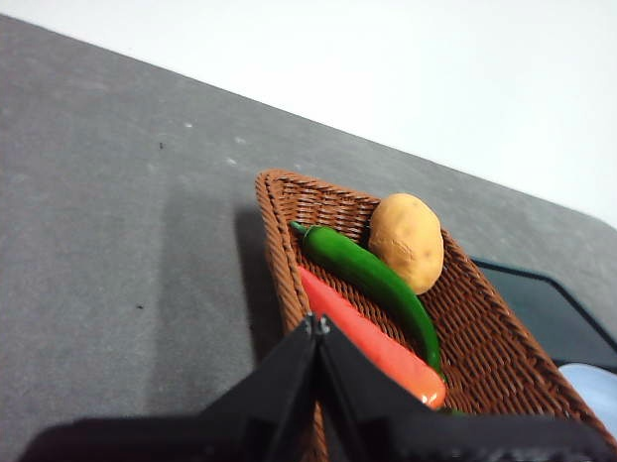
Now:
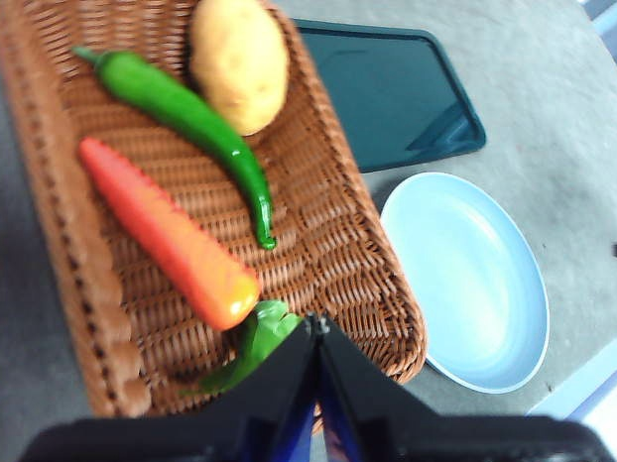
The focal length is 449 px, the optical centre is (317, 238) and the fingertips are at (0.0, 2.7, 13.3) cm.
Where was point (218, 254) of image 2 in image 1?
[404, 350]
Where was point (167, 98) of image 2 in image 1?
[356, 255]
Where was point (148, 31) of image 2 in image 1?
[339, 221]
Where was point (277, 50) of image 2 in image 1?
[437, 231]
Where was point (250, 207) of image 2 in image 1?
[420, 345]
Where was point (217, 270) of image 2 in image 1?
[406, 359]
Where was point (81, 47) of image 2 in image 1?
[296, 222]
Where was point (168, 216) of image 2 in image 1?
[359, 318]
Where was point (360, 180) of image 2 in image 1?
[526, 331]
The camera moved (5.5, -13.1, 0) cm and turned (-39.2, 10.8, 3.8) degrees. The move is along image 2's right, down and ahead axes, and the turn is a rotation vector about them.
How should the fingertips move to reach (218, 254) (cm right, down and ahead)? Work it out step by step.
In image 1: (404, 350)
Lens distortion: small
Corrected for the turn = (404, 350) rotated by (39.2, -10.8, -3.8) degrees = (315, 23)
Shift in y = 23 - 254 = -231 px
Pixels from centre = 23 - 238 = -215 px
Depth = (focal length × move down - pixels from centre × move ahead) / shift = (449 × (-13.1) - (-215) × 0) / (-231) = (-5881.9 - 0) / (-231) = -5881.9 / (-231) = 25.5 cm
Right of the camera = (x - centre x) × depth / focal length = (218 - 317) × 25.5 / 449 = -5.6 cm
Down from the camera = (y - centre y) × depth / focal length = (254 - 238) × 25.5 / 449 = 0.9 cm
From the fingertips = (right, down, depth) - fingertips = (-5.6, 0.9, 25.5) - (0.0, 2.7, 13.3) = (-5.6, -1.8, 12.2) cm
Between the fingers? no
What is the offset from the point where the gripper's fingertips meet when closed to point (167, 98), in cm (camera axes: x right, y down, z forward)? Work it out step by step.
In image 1: (356, 255)
Lens distortion: small
Corrected for the turn = (356, 255) rotated by (39.2, -10.8, -3.8) degrees = (255, -102)
Shift in y = -102 - 98 = -200 px
Pixels from centre = -102 - 238 = -340 px
Depth = (focal length × move down - pixels from centre × move ahead) / shift = (449 × (-13.1) - (-340) × 0) / (-200) = (-5881.9 - 0) / (-200) = -5881.9 / (-200) = 29.4 cm
Right of the camera = (x - centre x) × depth / focal length = (167 - 317) × 29.4 / 449 = -9.8 cm
Down from the camera = (y - centre y) × depth / focal length = (98 - 238) × 29.4 / 449 = -9.2 cm
From the fingertips = (right, down, depth) - fingertips = (-9.8, -9.2, 29.4) - (0.0, 2.7, 13.3) = (-9.8, -11.9, 16.1) cm
Between the fingers? no
